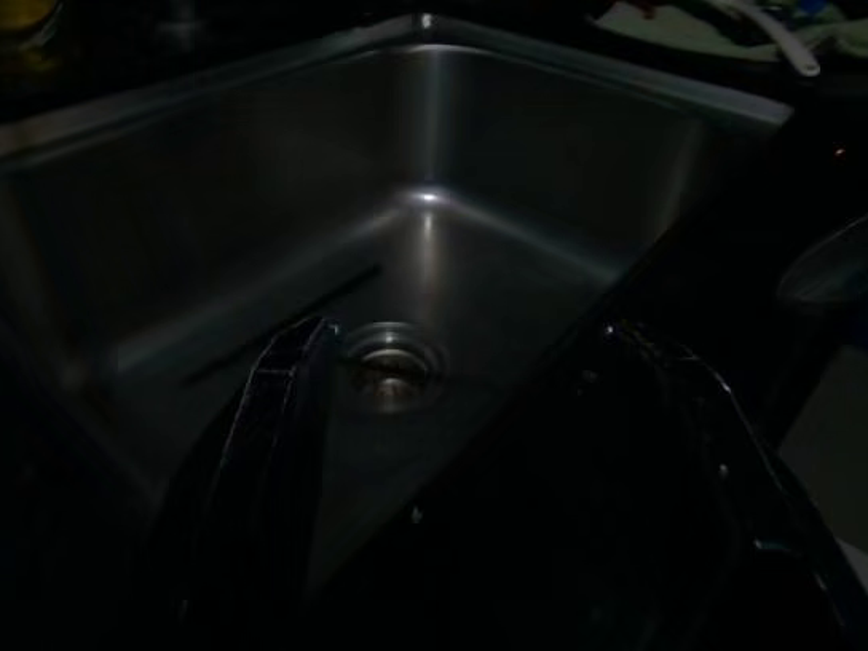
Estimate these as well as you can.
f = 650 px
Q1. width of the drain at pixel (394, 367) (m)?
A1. 0.085 metres.

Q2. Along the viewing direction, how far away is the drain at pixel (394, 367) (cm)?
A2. 56.7 centimetres.

